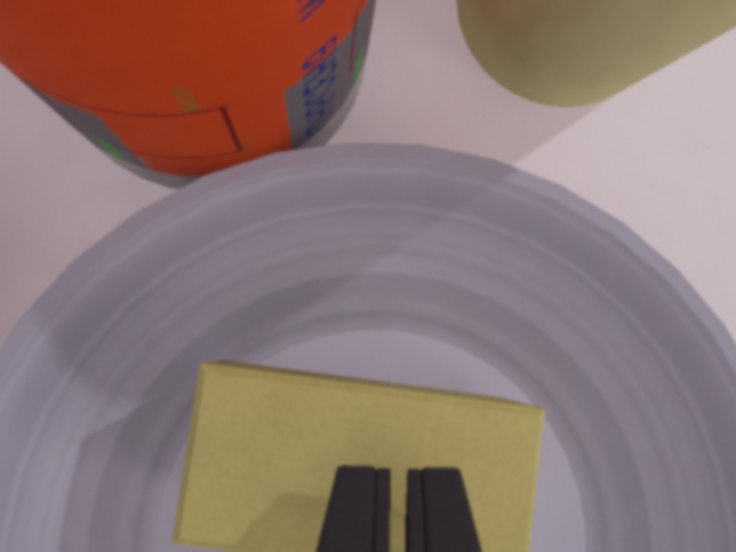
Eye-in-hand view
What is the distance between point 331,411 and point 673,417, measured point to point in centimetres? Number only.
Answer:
7.1
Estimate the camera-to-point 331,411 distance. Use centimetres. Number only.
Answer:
11.5
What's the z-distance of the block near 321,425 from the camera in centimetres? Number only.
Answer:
11.5
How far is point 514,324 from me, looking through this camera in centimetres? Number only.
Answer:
14.7
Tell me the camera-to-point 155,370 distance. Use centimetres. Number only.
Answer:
14.0
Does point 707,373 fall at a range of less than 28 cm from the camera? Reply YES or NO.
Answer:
YES
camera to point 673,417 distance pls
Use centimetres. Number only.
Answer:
14.0
